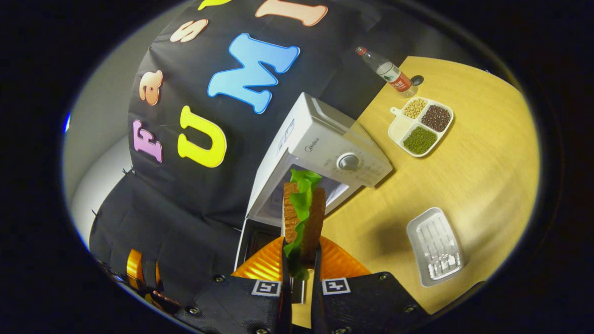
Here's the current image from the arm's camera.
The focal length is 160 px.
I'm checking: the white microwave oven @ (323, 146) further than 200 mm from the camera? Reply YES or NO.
YES
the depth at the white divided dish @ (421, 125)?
281 mm, roughly.
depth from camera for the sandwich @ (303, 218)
Around 110 mm.
